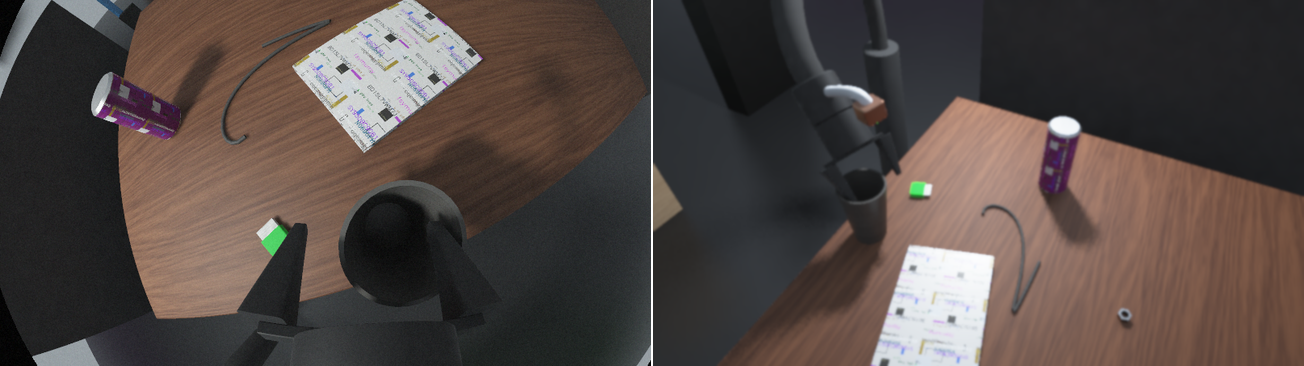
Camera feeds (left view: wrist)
If the hand keeps moving straight where it points, how far until the fingertips are level with the can seen at (135,107)?
Options: 17.5 centimeters | 9.1 centimeters | 4.8 centimeters
Answer: 9.1 centimeters
from the fingertips, is the book seen at (386,70) under 40 centimeters away
Options: Yes | No
Answer: Yes
